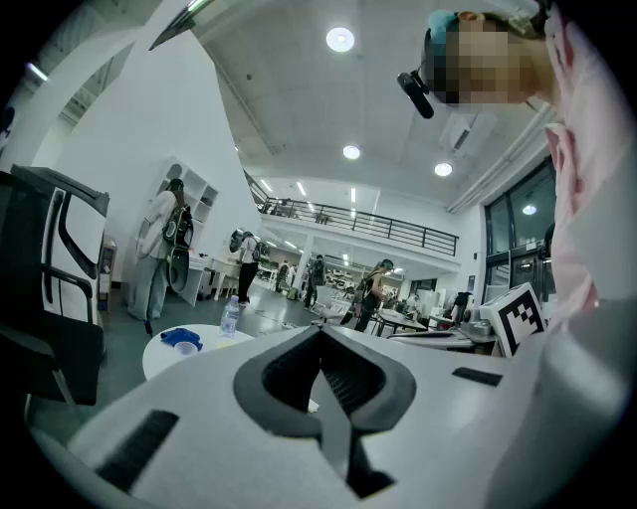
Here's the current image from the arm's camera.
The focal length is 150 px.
Now find how far the spot at pixel (282,323) is from the spot at pixel (375,286).
[A] 10ft [B] 6ft [C] 3ft
B
I'm trying to figure out if the spot at pixel (375,286) or the spot at pixel (426,166) is closer to the camera. Which?
[A] the spot at pixel (375,286) [B] the spot at pixel (426,166)
A
what depth is the spot at pixel (429,165) at
[A] 9ft [B] 14ft
B
Which of the spot at pixel (282,323) and the spot at pixel (239,215) is at the greater distance from the camera?
[A] the spot at pixel (282,323) [B] the spot at pixel (239,215)
B
When you look at this picture and think about how far things are from the camera, which would you say is nearer, the spot at pixel (254,324) or the spot at pixel (224,258)?
[A] the spot at pixel (224,258) [B] the spot at pixel (254,324)
B
